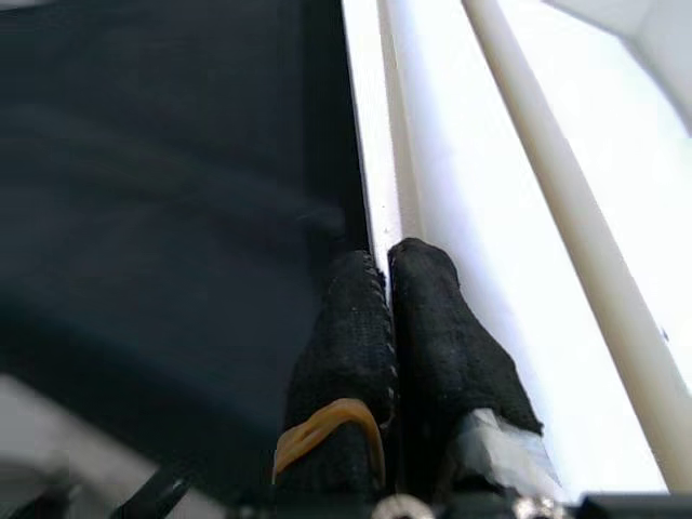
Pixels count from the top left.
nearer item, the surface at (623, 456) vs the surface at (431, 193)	The surface at (623, 456)
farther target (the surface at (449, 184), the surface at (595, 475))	The surface at (449, 184)
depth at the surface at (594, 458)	7.6 centimetres
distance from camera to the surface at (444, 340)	6.2 centimetres
